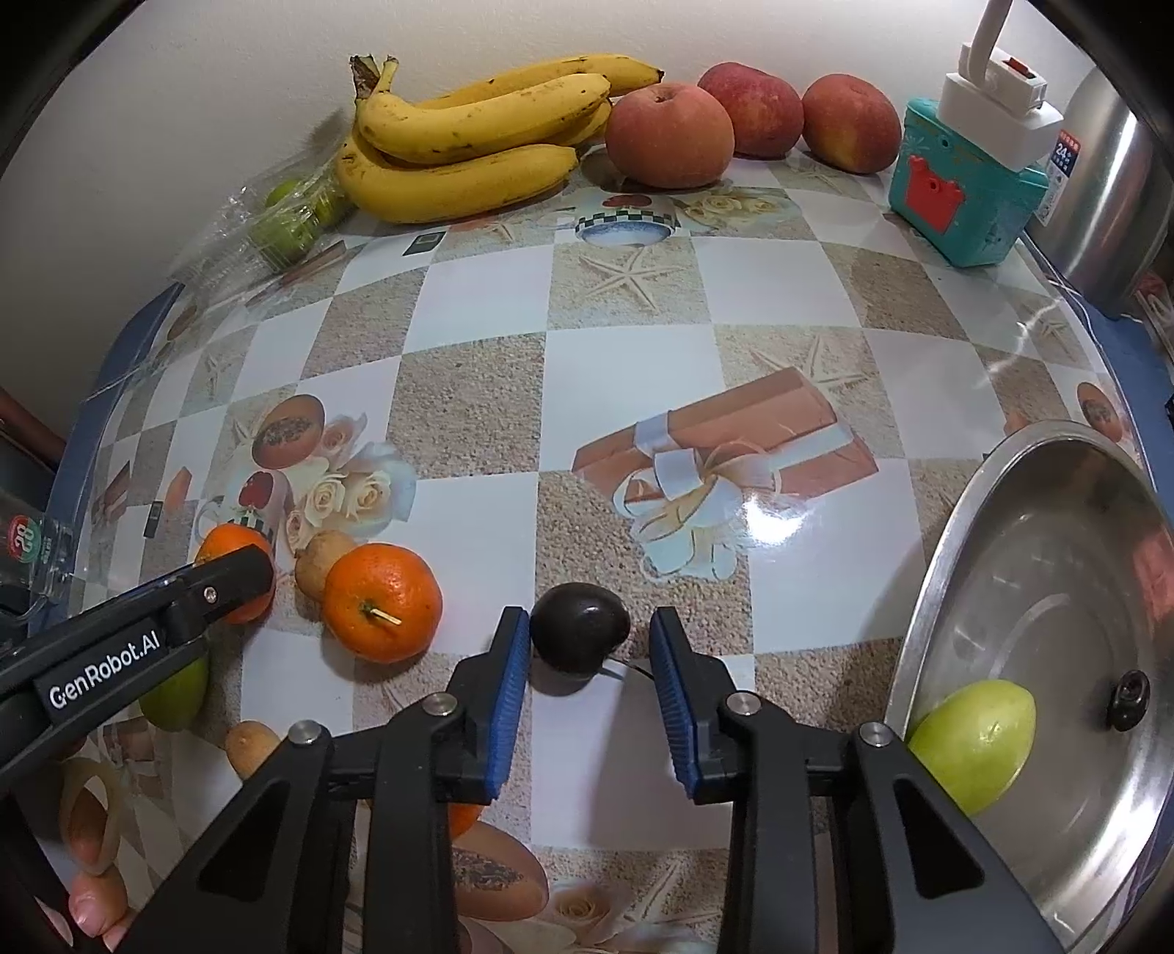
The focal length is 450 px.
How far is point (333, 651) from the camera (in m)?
0.142
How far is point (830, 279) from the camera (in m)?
0.167
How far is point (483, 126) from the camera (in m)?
0.178
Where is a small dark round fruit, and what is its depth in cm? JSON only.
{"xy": [577, 621], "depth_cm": 11.6}
